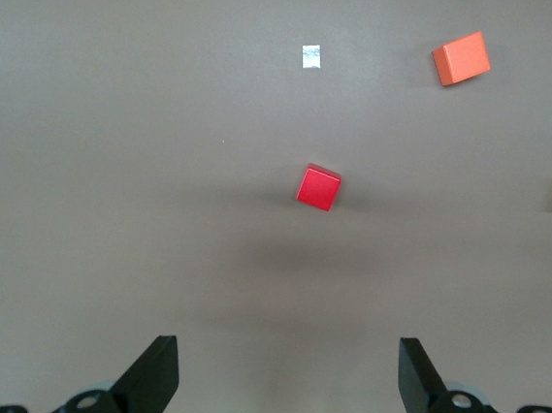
**how wide the red block located at (x=320, y=185) is? Use mm.**
It measures about 50 millimetres.

**distance camera the red block located at (x=320, y=185)
Use mm.**
513 millimetres.

